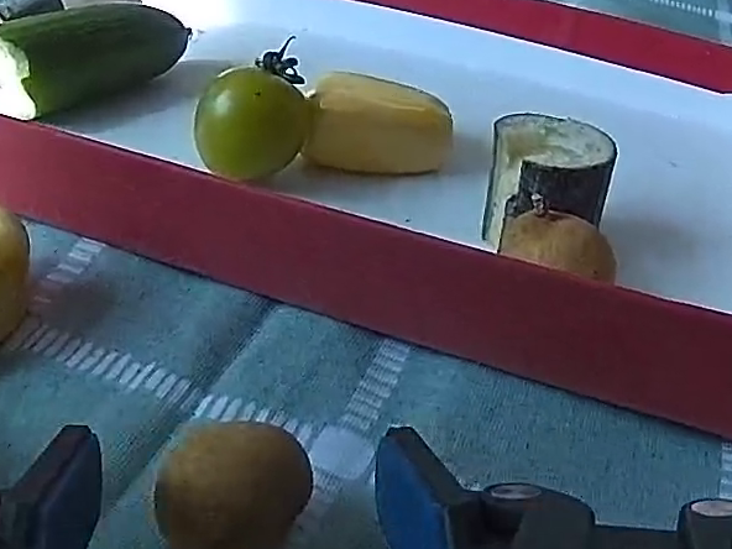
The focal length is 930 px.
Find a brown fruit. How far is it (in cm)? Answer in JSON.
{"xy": [235, 487], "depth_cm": 16.0}
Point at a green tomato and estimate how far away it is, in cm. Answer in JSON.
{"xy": [249, 125], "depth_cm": 26.5}
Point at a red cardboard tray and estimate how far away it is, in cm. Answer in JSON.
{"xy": [716, 327], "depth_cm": 18.3}
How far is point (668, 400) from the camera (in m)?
0.20
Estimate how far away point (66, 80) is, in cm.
30.5
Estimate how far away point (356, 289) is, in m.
0.22
